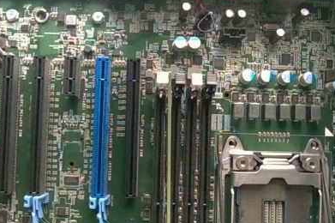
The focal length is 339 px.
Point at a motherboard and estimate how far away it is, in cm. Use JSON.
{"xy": [68, 158], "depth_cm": 22.7}
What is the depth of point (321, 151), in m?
0.230
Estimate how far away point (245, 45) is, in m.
0.233
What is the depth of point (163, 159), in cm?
22.6
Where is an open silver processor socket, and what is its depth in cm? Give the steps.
Pixel: (274, 206)
Opposite edges: (217, 212), (332, 217)
Size in the image = sqrt((332 - 217)^2 + (217 - 212)^2) = 115 px
True size: about 7.8 cm
Depth = focal length * true size / size in the image = 339 * 7.8 / 115 = 23.0 cm
